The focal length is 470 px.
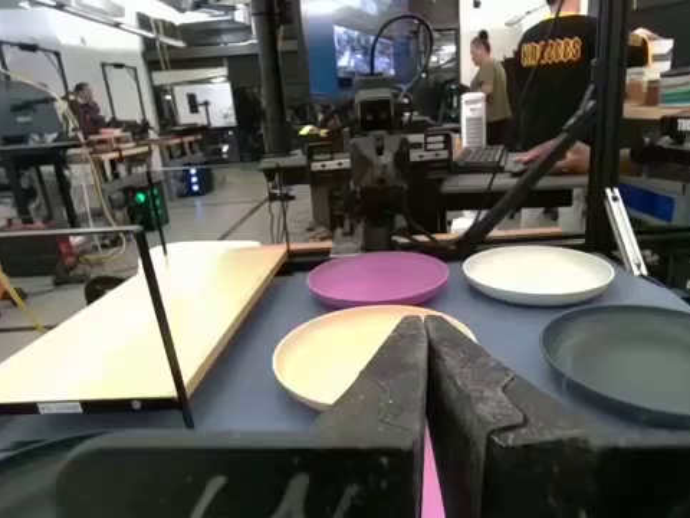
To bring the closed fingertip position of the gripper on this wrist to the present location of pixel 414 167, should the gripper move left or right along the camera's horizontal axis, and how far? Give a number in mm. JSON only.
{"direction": "right", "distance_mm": 74}

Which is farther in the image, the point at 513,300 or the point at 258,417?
the point at 513,300

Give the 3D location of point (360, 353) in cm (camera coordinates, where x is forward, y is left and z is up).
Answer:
(49.1, -1.7, -9.9)

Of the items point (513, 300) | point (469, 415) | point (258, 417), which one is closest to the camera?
point (469, 415)

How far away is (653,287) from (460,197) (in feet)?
1.743

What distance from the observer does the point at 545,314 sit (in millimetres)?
538

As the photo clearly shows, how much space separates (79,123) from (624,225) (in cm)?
435.4

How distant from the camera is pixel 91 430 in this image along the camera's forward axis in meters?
0.403

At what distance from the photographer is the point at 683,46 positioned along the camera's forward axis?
7.518 feet

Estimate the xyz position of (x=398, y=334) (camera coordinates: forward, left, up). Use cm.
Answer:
(9.5, -1.1, -1.6)

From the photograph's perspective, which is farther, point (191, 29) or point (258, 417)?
point (191, 29)

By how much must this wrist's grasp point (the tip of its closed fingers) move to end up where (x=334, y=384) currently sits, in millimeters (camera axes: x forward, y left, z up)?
(332, 28, -98)

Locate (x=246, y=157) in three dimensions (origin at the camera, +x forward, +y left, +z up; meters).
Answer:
(4.710, 0.963, 1.001)

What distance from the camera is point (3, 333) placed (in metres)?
2.999

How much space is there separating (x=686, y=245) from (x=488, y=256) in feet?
1.165

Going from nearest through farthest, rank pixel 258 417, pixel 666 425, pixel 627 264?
pixel 666 425 → pixel 258 417 → pixel 627 264

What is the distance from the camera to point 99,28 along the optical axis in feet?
15.100

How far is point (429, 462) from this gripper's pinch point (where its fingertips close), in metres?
0.264

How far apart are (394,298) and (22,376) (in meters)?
0.381

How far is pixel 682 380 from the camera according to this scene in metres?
0.384

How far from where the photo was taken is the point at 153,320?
1.725ft

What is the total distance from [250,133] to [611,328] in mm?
4553

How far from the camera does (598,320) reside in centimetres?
48.2

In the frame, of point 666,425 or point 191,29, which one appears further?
point 191,29

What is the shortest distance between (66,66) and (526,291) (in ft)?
16.733

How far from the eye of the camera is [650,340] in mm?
452

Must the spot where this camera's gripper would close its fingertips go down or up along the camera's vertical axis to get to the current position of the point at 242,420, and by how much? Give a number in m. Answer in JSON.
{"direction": "down", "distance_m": 0.121}
